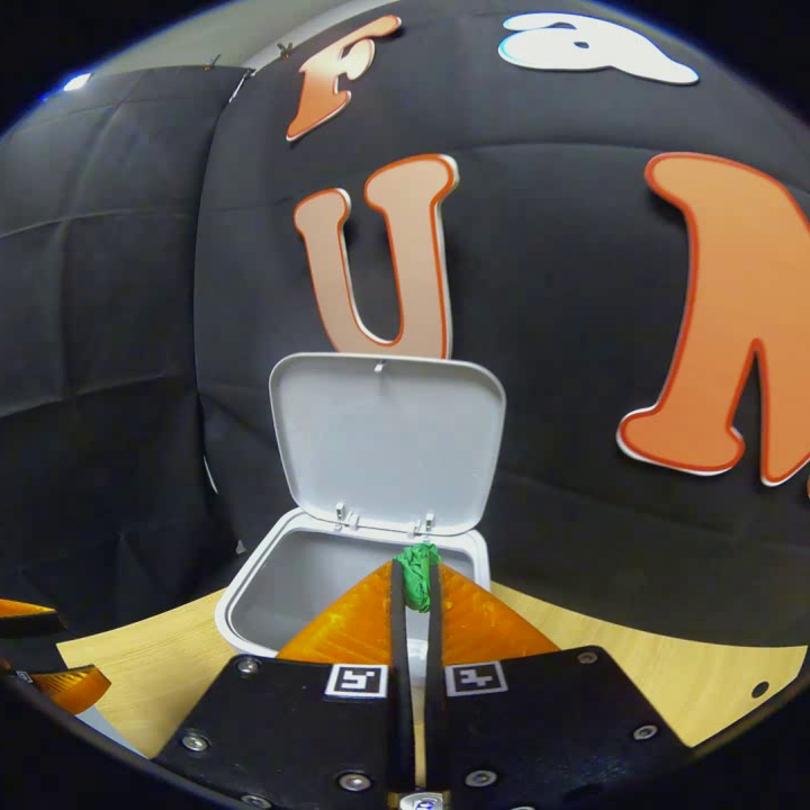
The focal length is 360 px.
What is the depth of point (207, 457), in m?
0.841
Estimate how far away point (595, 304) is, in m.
0.261
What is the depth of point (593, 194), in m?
0.212
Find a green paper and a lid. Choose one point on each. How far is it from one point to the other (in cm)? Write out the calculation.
Green paper: pixel (417, 558), depth ≈ 13.5 cm
Lid: pixel (387, 420), depth ≈ 28.3 cm
Gap across the image ≈ 6.3 cm
Depth gap = 28.3 - 13.5 = 14.8 cm
Distance = √(gap across the image² + depth gap²) = √(6.3² + 14.8²) = 16.1 cm
